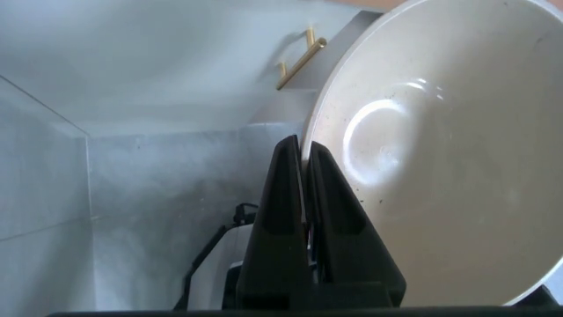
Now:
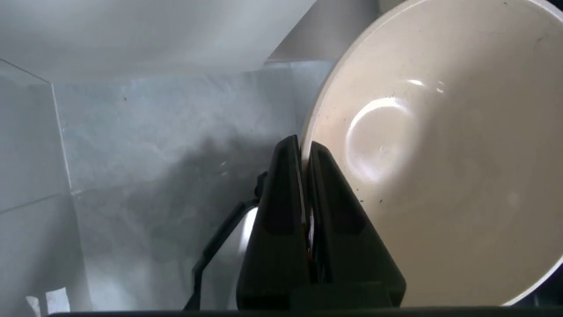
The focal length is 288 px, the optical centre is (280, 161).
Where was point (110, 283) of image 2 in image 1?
[111, 297]
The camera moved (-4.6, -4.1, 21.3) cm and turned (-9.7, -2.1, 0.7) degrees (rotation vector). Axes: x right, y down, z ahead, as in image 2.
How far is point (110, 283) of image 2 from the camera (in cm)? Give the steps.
Same point in image 1: (111, 297)
Lens distortion: small
Without the rotation = (111, 297) rotated by (9.7, 2.1, -0.7) degrees = (136, 241)
Shift in y = 241 - 283 = -42 px
Pixels from centre = 241 - 161 = 80 px
Depth = (focal length * move down - pixels from centre * move ahead) / shift = (288 * (-4.1) - 80 * 21.3) / (-42) = (-1180.8 - 1704) / (-42) = -2884.8 / (-42) = 68.7 cm
